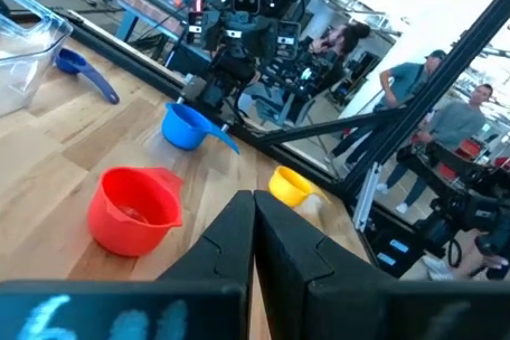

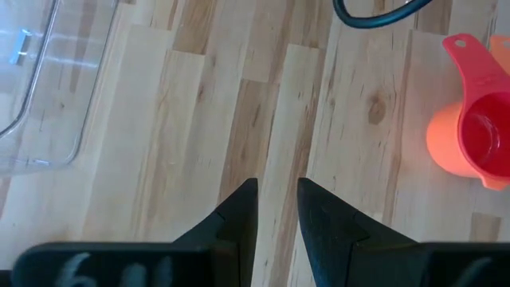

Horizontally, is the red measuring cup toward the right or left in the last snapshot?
right
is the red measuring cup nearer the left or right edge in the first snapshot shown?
left
